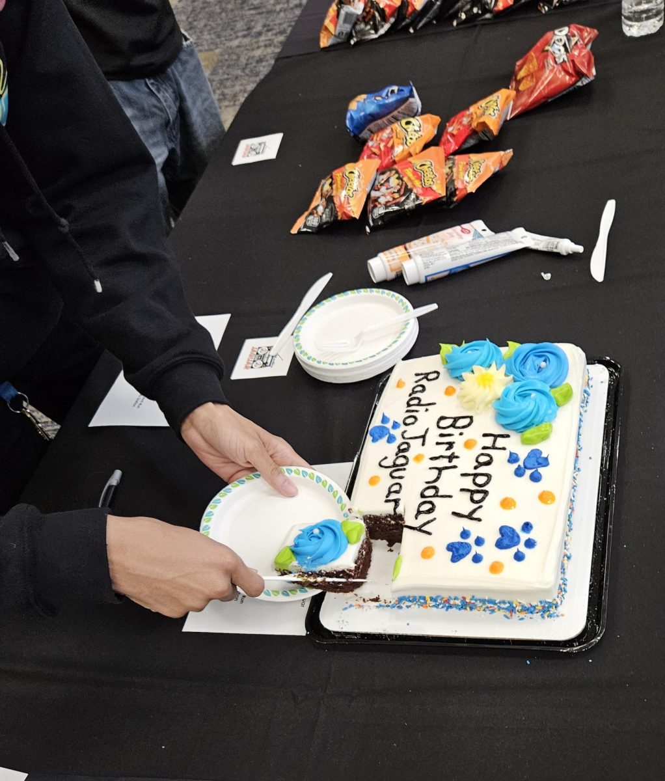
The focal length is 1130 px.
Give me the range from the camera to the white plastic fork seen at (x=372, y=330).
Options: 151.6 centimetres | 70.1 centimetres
151.6 centimetres
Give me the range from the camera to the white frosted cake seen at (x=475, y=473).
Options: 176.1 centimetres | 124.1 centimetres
124.1 centimetres
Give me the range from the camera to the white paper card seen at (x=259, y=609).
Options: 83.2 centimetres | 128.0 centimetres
128.0 centimetres
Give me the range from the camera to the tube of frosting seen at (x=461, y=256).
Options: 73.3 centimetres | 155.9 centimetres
155.9 centimetres
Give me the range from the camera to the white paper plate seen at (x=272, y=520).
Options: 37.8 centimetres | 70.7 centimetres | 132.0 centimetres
132.0 centimetres
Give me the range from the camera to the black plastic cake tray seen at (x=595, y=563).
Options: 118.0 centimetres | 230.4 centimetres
118.0 centimetres
